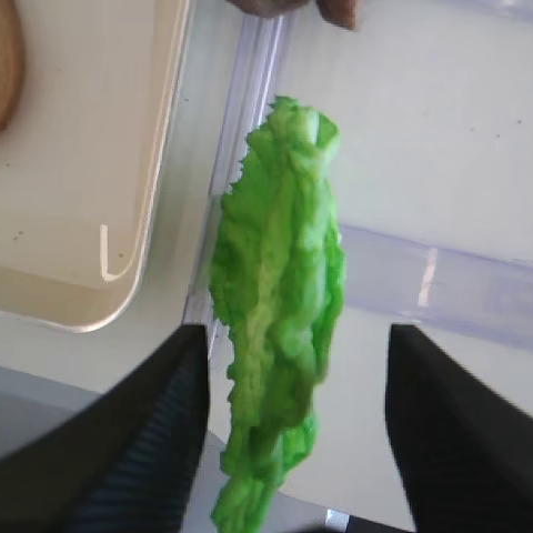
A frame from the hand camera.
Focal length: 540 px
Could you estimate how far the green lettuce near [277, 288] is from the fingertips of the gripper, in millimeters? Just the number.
25
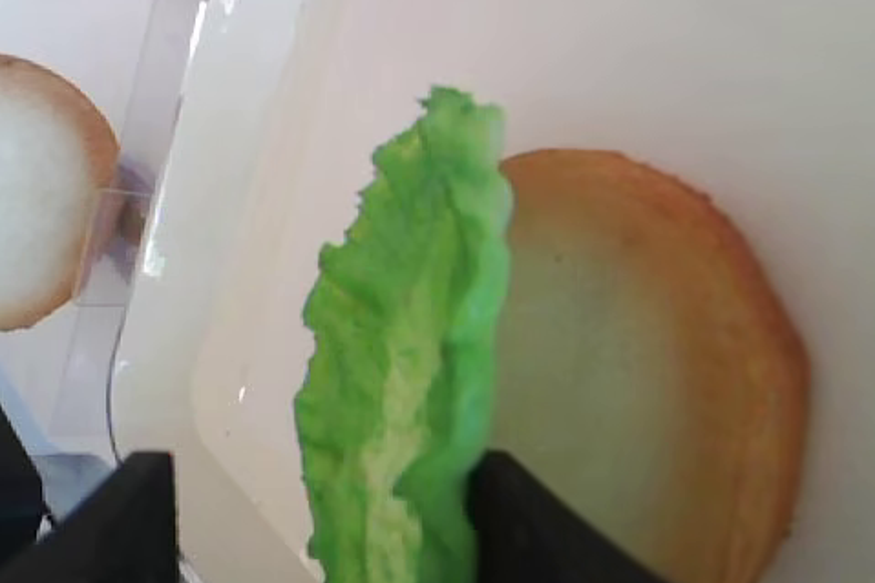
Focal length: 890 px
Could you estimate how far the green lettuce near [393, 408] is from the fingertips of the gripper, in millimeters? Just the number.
24
